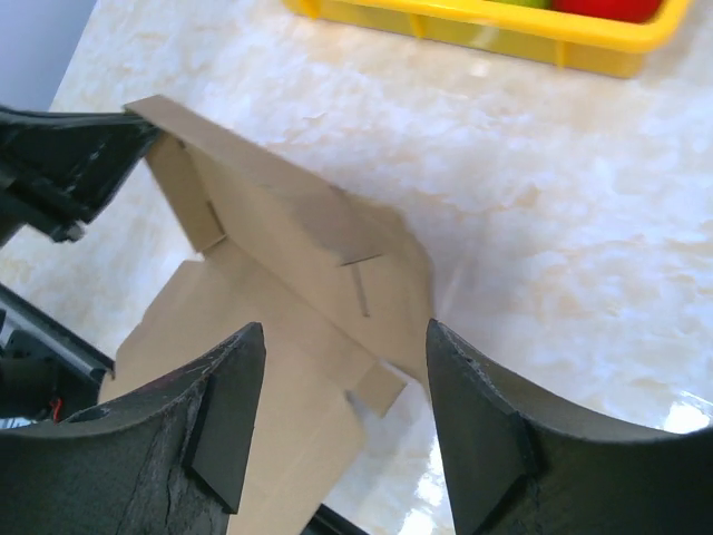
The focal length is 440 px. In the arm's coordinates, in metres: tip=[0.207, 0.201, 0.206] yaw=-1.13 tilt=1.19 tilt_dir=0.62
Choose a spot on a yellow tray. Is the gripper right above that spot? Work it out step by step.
Yellow tray: pixel (597, 45)
Where the gripper would land: (456, 364)
Error right in the image ≈ 0.113 m
Error up in the image ≈ 0.193 m
Image right, in the arm's axes = (cos(yaw), sin(yaw)) = (cos(-1.13), sin(-1.13)) = (0.427, -0.904)
Image up, in the arm's axes = (-sin(yaw), cos(yaw)) = (0.904, 0.427)
Move = error right × image right + error up × image up = 0.113 × (0.427, -0.904) + 0.193 × (0.904, 0.427) = (0.223, -0.020) m
Goal = tip + move = (0.207, 0.201) + (0.223, -0.020) = (0.430, 0.181) m
Distance to move = √(0.223² + (-0.020)²) = 0.224 m
Lined up (within 0.02 m)? 0.224 ≥ 0.02, so no
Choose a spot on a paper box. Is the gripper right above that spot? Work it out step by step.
Paper box: pixel (318, 264)
Where the gripper would land: (456, 364)
Error right in the image ≈ -0.063 m
Error up in the image ≈ 0.056 m
Image right, in the arm's axes = (cos(yaw), sin(yaw)) = (cos(-1.13), sin(-1.13)) = (0.427, -0.904)
Image up, in the arm's axes = (-sin(yaw), cos(yaw)) = (0.904, 0.427)
Move = error right × image right + error up × image up = -0.063 × (0.427, -0.904) + 0.056 × (0.904, 0.427) = (0.024, 0.081) m
Goal = tip + move = (0.207, 0.201) + (0.024, 0.081) = (0.231, 0.282) m
Distance to move = √(0.024² + 0.081²) = 0.084 m
Lined up (within 0.02 m)? 0.084 ≥ 0.02, so no
